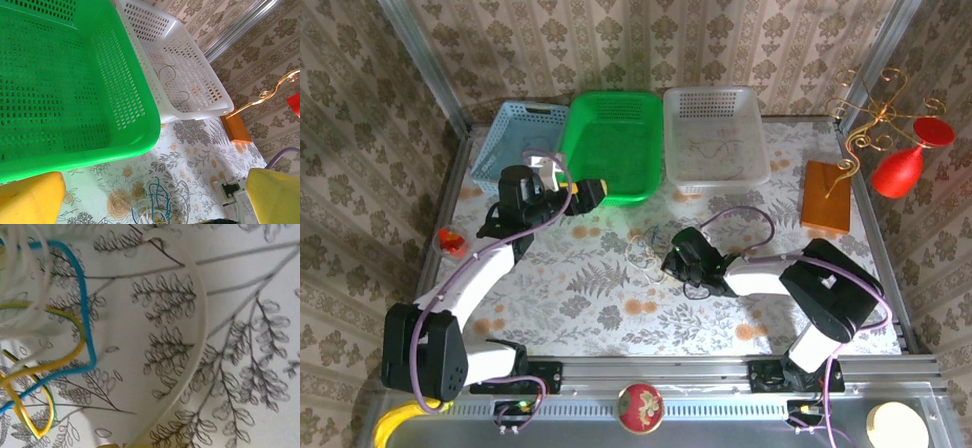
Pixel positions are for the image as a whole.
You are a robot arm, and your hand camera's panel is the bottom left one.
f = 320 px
Point (31, 431) is further than point (115, 389) by how much, in meters?
Around 0.022 m.
What distance is point (153, 329) from the camera at, in meters?
Around 0.089 m.
Quick one: depth of point (168, 241), in meters?
Around 0.084 m.
What's the distance to point (254, 320) from the camera position, in meters?
Around 0.075 m.
Point (161, 304) — depth, in meters?
Around 0.087 m.
From this vantage point, how far off is point (178, 313), in meters?
Around 0.084 m.
